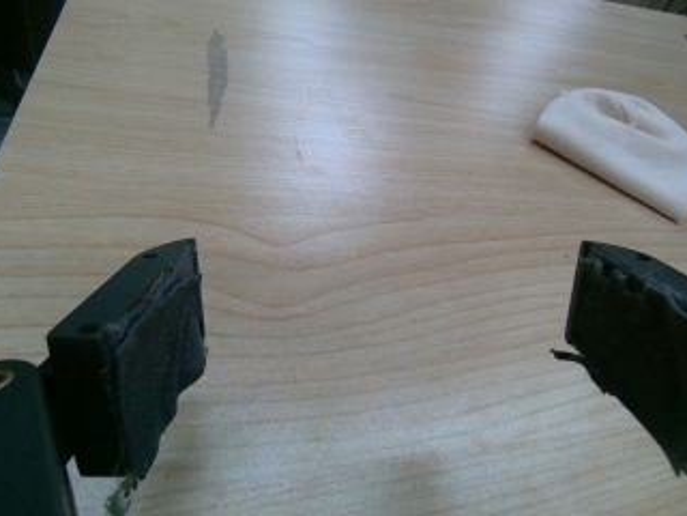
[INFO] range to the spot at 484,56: 12.1 in
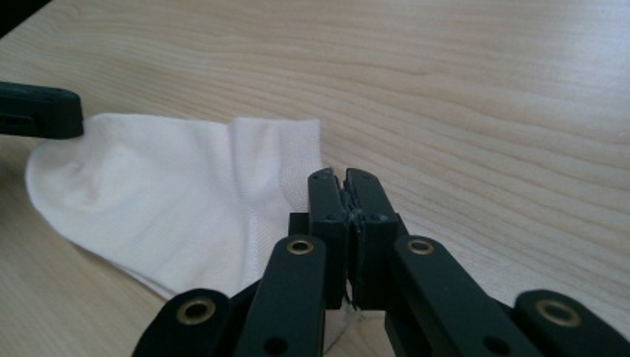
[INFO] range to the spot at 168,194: 6.6 in
